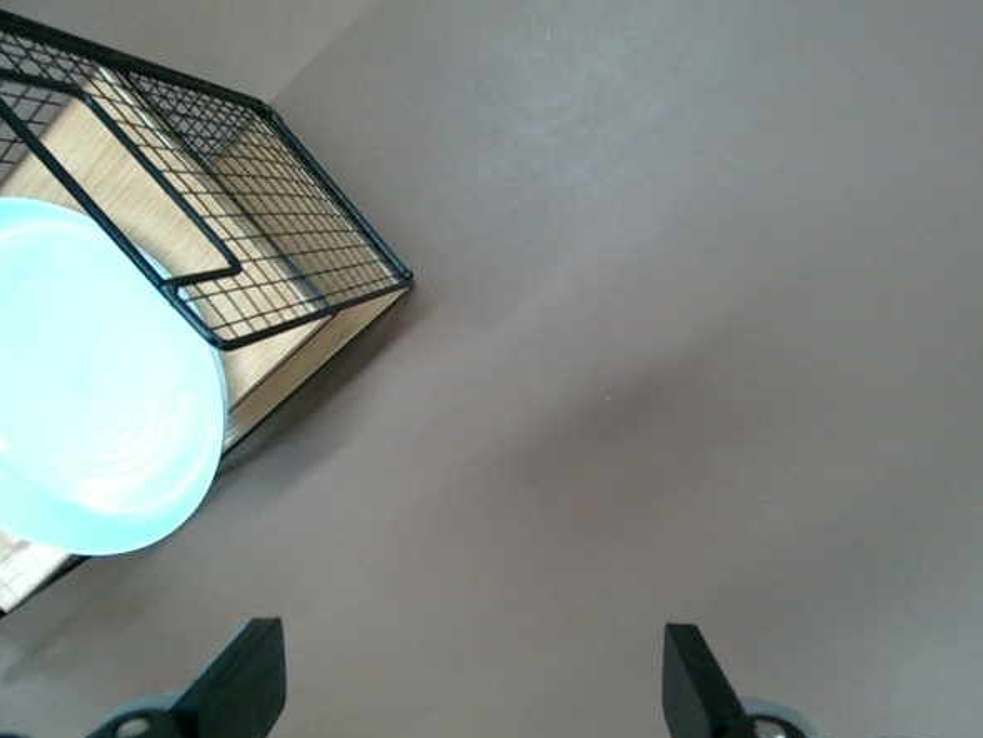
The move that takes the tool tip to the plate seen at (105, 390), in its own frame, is two hundred five millimetres to the left, forty-six millimetres up and one hundred seventy-eight millimetres forward.
